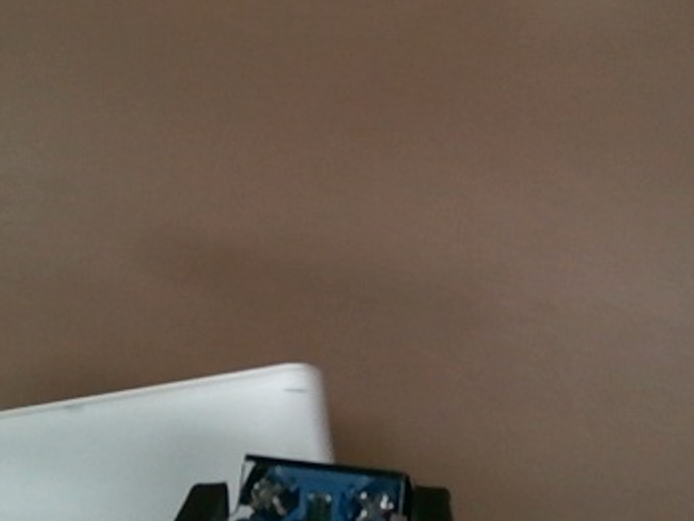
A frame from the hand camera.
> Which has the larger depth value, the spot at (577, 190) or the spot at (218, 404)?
spot at (577, 190)
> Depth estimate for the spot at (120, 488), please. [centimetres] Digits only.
30.3
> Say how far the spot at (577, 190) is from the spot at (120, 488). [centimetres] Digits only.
32.8
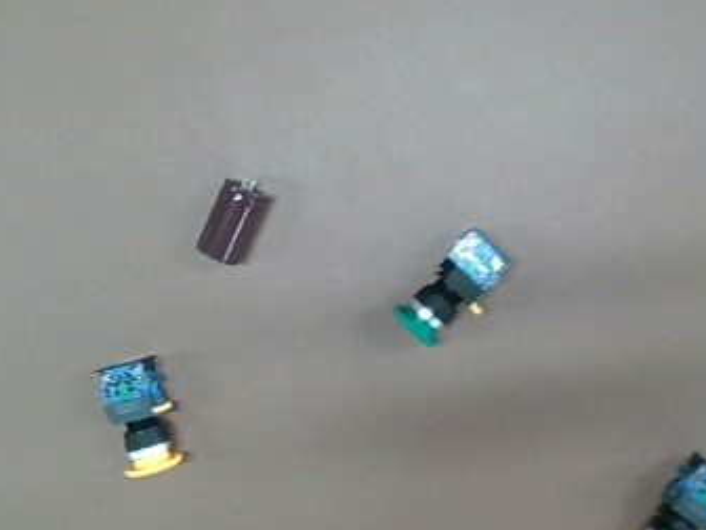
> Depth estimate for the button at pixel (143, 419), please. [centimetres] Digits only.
57.2
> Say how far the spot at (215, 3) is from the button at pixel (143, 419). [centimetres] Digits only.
28.4
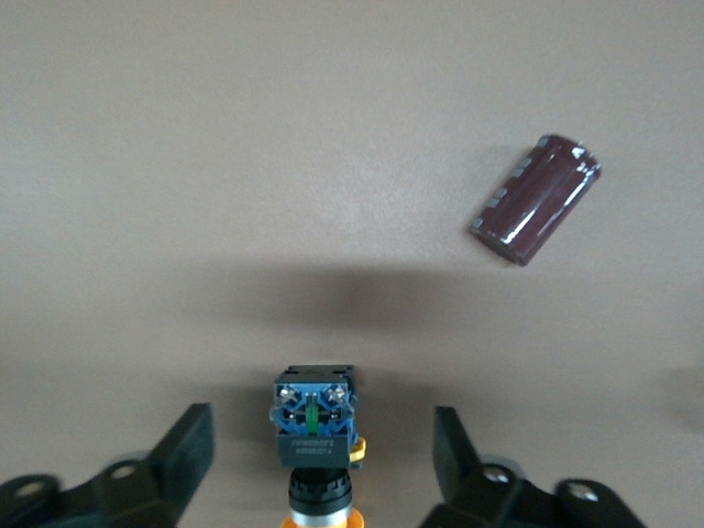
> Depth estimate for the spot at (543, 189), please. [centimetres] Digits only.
17.5
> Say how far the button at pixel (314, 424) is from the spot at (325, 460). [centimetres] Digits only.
1.7
